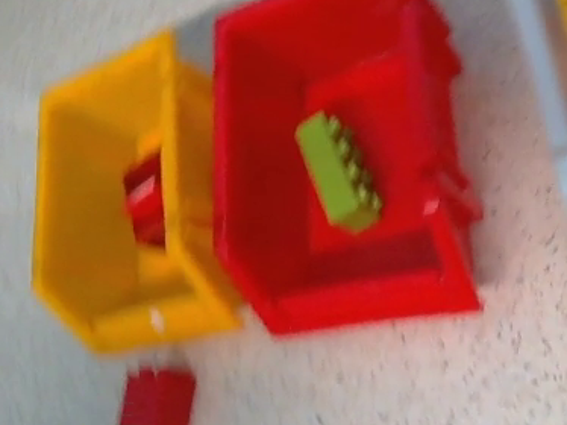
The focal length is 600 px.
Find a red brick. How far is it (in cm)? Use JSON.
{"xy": [143, 195], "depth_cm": 37.8}
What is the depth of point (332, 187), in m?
0.33
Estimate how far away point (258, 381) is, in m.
0.36
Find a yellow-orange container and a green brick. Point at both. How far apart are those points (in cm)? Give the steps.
Yellow-orange container: at (79, 217), depth ≈ 39.3 cm
Green brick: at (337, 172), depth ≈ 32.8 cm
Gap across the image ≈ 17.5 cm
Depth gap = 39.3 - 32.8 = 6.5 cm
Distance = √(gap across the image² + depth gap²) = √(17.5² + 6.5²) = 18.7 cm
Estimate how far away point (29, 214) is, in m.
0.51
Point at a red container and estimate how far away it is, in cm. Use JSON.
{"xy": [367, 293], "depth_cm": 29.4}
